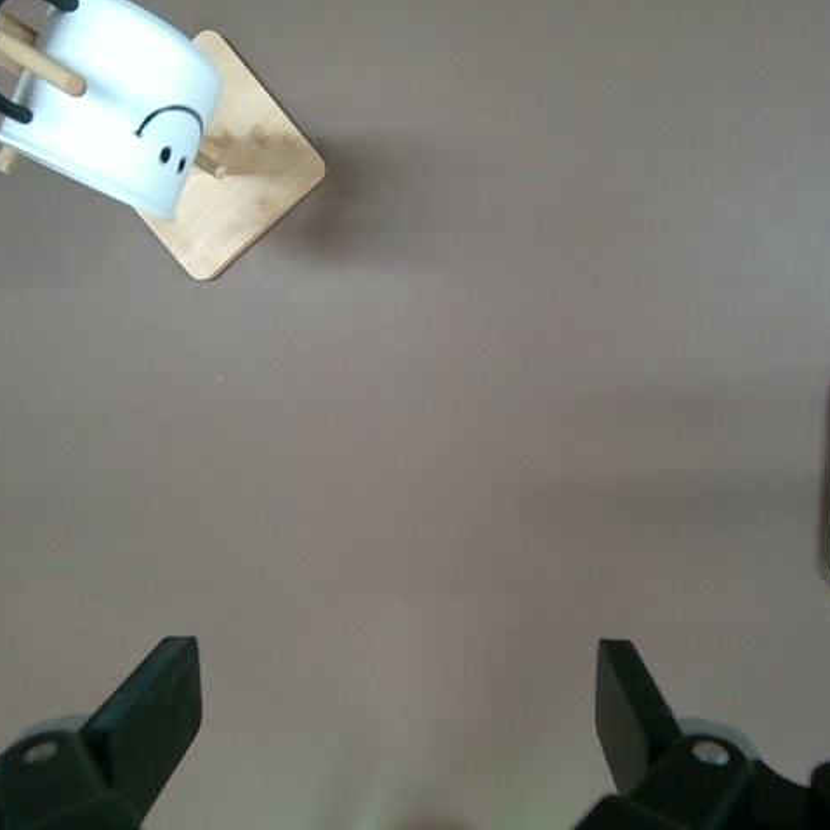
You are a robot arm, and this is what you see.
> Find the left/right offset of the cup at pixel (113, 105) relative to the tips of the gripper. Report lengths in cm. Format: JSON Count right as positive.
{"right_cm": -14.7}
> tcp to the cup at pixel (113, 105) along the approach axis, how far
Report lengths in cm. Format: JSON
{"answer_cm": 17.4}
